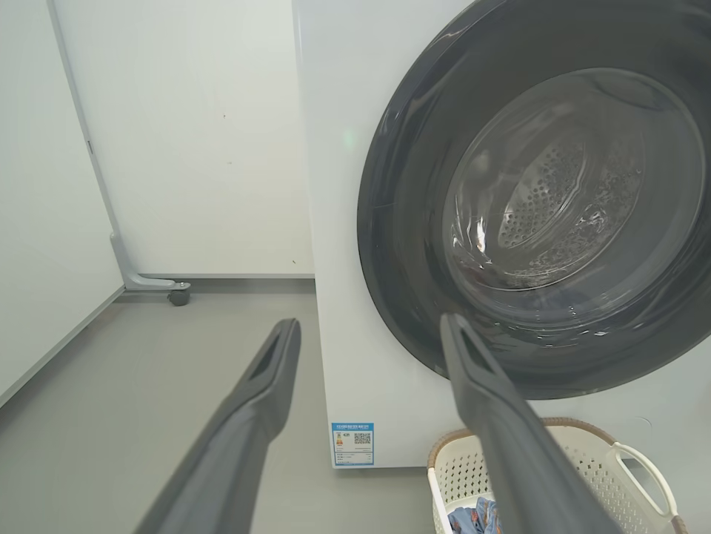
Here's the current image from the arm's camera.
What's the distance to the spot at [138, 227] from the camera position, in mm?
approx. 1058 mm

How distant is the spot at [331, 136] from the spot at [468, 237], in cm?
approx. 21.2 cm

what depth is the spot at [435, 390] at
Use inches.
approx. 20.5 in

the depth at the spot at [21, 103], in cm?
approx. 76.0 cm

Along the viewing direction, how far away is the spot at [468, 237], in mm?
approx. 462 mm

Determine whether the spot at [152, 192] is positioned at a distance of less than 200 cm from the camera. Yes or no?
yes

